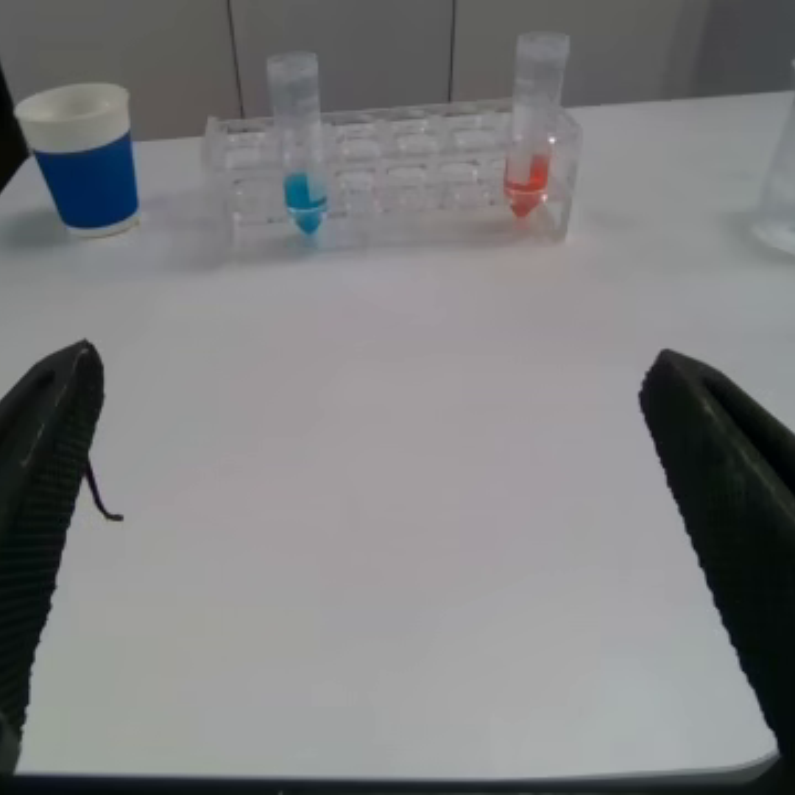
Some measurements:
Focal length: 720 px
Verify: width of the blue-and-white paper cup > 4.6 inches?

Nope

Can u tell how long the blue-and-white paper cup is

I'd guess 4.2 inches.

